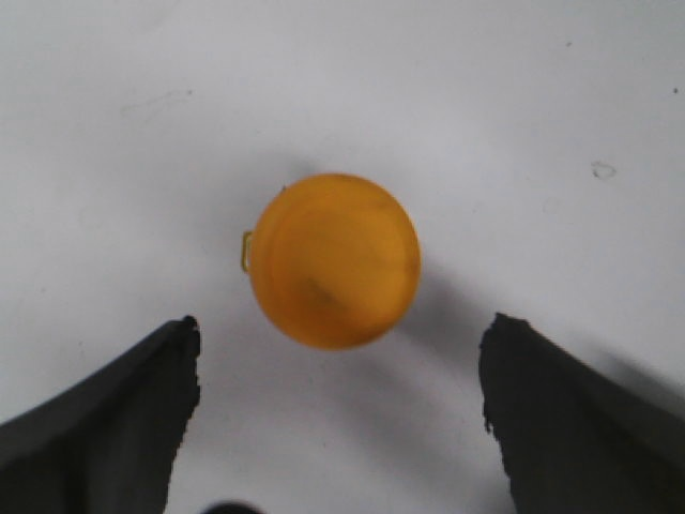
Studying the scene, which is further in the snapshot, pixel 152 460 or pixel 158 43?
pixel 158 43

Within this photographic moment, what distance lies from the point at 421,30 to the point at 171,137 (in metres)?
0.10

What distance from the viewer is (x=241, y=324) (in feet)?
0.62

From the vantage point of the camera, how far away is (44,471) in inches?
2.50

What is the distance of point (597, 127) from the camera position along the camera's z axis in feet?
0.65

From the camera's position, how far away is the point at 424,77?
0.19 m

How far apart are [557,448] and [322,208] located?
63 mm

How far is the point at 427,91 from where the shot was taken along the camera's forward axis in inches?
7.59

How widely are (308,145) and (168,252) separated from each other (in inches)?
2.45

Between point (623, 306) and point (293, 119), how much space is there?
142 millimetres

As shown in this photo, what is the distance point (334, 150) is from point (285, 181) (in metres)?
0.02

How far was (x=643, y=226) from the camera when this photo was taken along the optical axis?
20.1 cm

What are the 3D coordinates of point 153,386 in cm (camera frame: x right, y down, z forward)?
(-3.2, 2.5, 8.9)

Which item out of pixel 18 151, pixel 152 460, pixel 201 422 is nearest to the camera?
pixel 152 460

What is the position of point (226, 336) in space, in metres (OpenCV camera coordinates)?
(-0.042, 0.036, 0.189)

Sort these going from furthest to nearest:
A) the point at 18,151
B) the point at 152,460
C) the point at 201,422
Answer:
1. the point at 18,151
2. the point at 201,422
3. the point at 152,460

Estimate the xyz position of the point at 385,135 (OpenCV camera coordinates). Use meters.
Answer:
(0.015, -0.036, 0.192)

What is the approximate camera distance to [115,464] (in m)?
0.07

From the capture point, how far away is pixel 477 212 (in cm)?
19.6

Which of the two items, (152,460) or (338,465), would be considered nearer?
(152,460)

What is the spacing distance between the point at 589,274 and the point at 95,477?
0.18m

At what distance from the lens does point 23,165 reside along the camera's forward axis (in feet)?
0.59

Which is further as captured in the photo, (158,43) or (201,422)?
(158,43)
